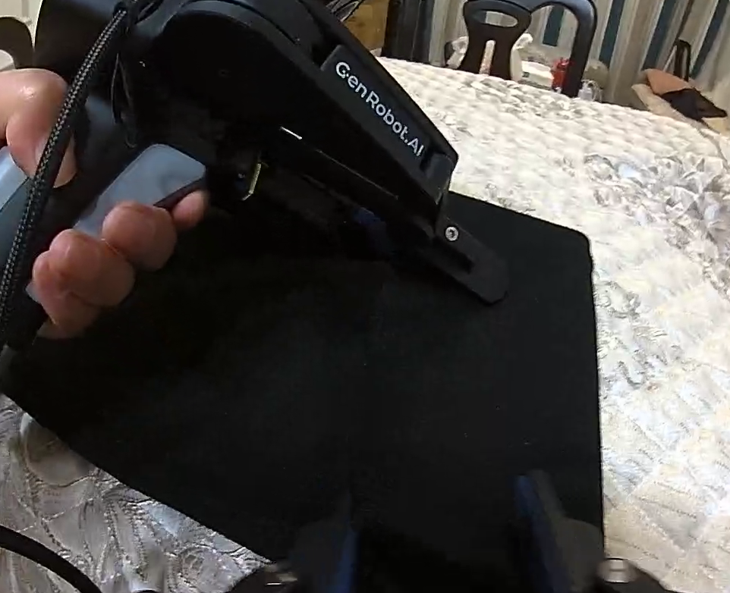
Straight-line distance, the quilted cream table @ (712, 343) to the spot at pixel (687, 417): 6 cm.
Relative to the camera, the quilted cream table @ (712, 343) sits at a depth of 19 cm.
The distance from the camera to the spot at pixel (402, 374) is 15 cm.
The direct distance between the spot at pixel (709, 239) and the spot at pixel (262, 283) works out to 29 cm.
